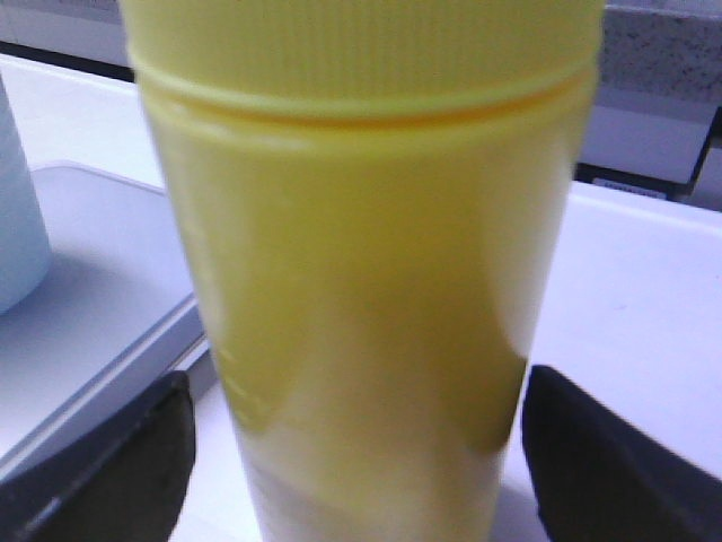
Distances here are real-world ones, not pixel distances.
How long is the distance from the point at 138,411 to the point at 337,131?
2.43 inches

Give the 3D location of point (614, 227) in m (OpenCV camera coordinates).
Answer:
(0.132, -0.016, 0.287)

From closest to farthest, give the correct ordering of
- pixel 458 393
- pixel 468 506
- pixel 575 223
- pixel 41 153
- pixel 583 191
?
1. pixel 458 393
2. pixel 468 506
3. pixel 575 223
4. pixel 583 191
5. pixel 41 153

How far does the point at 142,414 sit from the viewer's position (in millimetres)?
92

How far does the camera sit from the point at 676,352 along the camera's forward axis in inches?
8.62

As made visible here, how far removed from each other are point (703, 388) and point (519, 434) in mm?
72

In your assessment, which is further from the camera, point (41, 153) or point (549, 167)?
point (41, 153)

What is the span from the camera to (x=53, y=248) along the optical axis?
22.1 cm

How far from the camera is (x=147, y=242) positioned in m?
0.23

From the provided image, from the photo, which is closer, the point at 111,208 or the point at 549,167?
the point at 549,167

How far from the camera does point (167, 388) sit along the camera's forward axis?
0.10m

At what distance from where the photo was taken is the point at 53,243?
8.83 inches

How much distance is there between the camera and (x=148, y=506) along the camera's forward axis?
0.09 m

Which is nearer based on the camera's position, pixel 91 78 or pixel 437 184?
pixel 437 184

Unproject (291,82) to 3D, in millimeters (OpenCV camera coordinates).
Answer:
(-7, -19, 60)

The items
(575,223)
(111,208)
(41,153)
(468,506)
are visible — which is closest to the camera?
(468,506)

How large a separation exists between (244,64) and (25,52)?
1.945ft

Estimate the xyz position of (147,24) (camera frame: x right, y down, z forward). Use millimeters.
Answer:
(-25, -27, 66)

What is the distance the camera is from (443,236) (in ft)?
0.23

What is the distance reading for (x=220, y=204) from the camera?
71mm

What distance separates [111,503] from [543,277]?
7.2 cm

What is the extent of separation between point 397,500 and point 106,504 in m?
0.05

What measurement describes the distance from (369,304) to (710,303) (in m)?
0.23
